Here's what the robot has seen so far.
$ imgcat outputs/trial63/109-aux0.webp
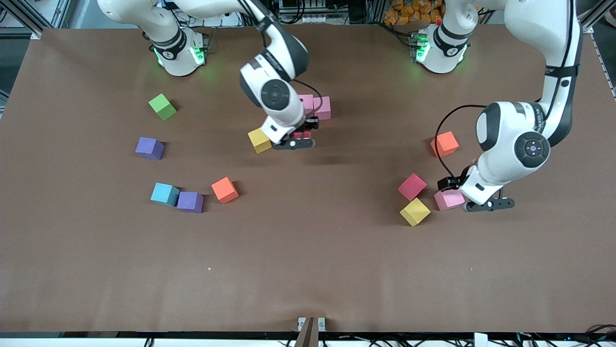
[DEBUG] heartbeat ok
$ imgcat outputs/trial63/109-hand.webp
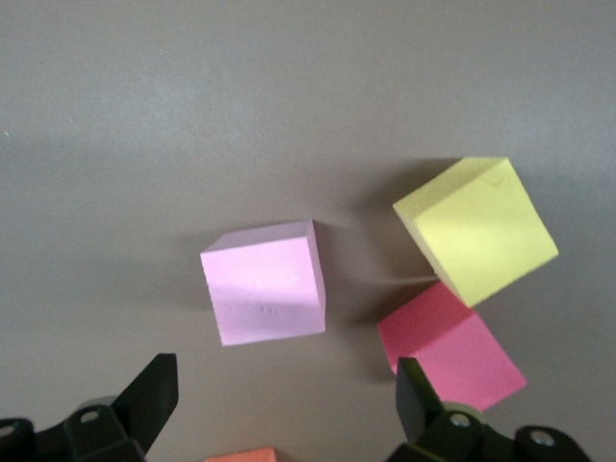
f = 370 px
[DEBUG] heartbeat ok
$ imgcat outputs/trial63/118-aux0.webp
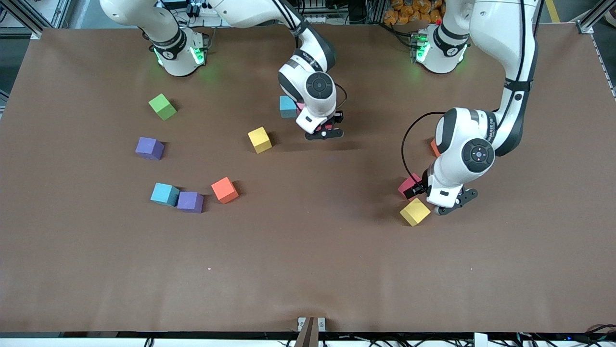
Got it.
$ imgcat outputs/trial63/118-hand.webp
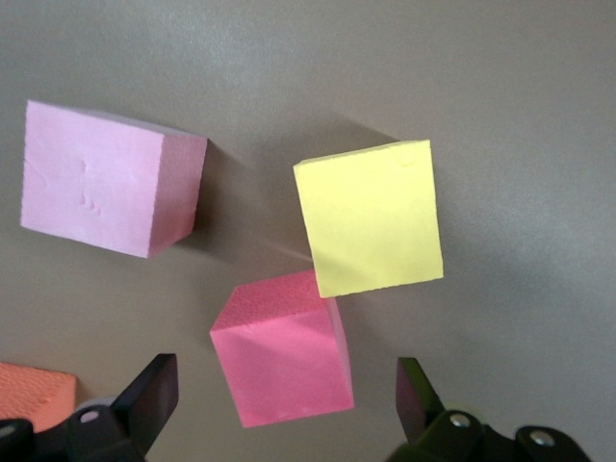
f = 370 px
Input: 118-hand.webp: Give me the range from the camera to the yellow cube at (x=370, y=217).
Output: 0.168 meters
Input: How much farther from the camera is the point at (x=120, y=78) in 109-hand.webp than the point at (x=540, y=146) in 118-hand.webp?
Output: 0.036 meters
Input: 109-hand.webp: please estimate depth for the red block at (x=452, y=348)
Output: 0.223 meters
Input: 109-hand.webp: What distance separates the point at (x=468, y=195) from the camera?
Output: 0.203 meters
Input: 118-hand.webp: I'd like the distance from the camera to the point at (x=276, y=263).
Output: 0.239 meters
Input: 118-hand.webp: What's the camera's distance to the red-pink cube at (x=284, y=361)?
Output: 0.188 meters
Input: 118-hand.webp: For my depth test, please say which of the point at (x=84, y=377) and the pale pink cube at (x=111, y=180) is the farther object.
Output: the point at (x=84, y=377)
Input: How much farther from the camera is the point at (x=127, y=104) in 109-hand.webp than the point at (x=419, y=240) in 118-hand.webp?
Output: 0.085 meters
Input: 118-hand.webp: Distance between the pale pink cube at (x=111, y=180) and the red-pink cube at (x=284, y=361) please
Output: 0.120 meters
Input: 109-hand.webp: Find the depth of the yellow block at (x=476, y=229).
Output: 0.206 meters
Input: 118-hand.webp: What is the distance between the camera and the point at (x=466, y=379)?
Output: 0.253 meters
